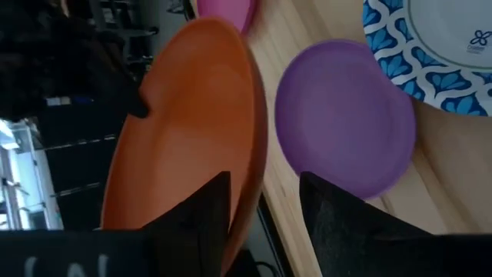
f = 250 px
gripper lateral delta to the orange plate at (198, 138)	5 cm to the left.
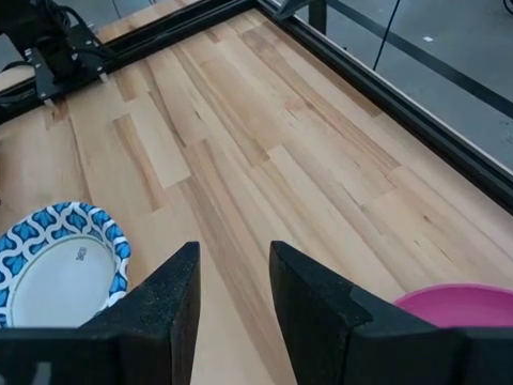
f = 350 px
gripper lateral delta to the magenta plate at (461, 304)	20 cm to the right.
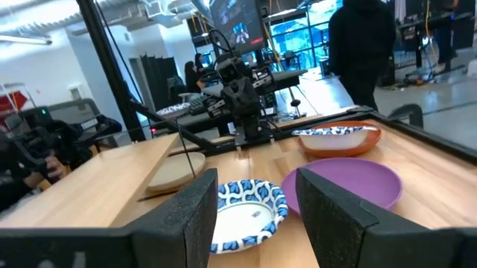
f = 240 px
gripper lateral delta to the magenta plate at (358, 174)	22 cm to the right.
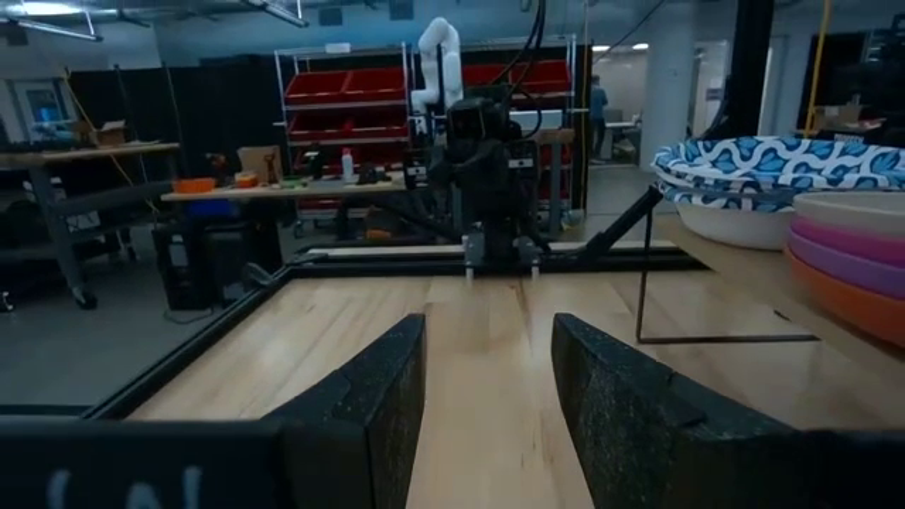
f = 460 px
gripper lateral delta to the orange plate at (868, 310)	16 cm to the right.
